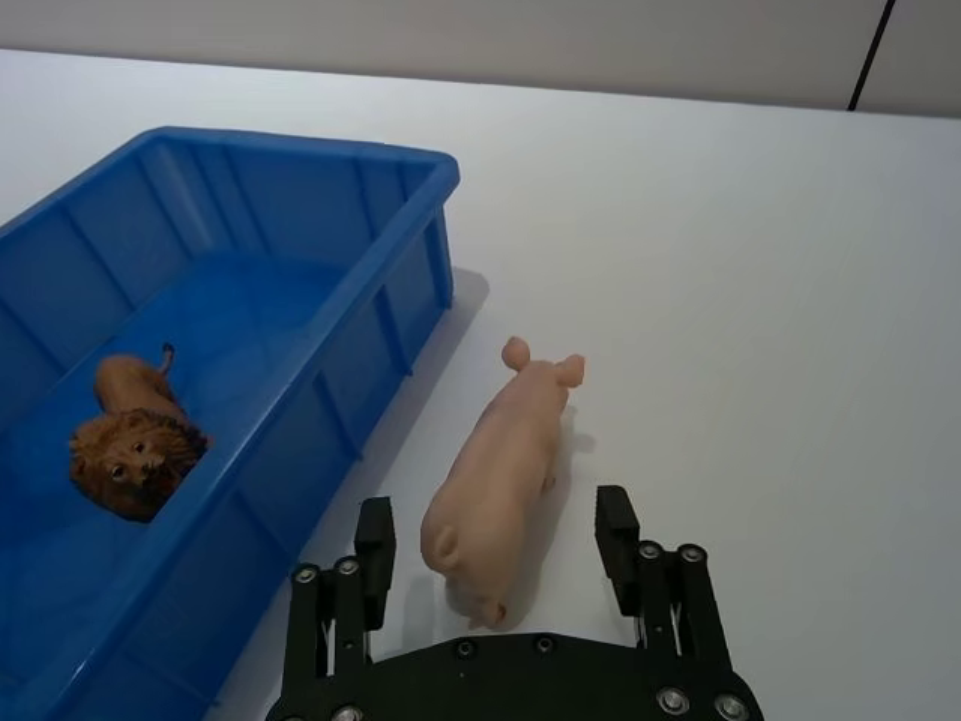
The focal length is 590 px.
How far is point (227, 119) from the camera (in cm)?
47.6
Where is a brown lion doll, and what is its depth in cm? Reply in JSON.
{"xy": [137, 436], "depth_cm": 17.3}
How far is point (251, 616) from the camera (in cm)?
19.2
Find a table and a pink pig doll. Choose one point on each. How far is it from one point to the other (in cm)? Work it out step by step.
Table: pixel (751, 226), depth ≈ 32.3 cm
Pink pig doll: pixel (496, 481), depth ≈ 17.7 cm
Gap across the image ≈ 18.2 cm
Depth gap = 32.3 - 17.7 = 14.6 cm
Total distance = sqrt(gap across the image^2 + depth gap^2) = sqrt(18.2^2 + 14.6^2) = 23.3 cm
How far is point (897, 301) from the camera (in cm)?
27.4
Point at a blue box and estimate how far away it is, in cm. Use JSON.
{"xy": [272, 143], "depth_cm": 28.7}
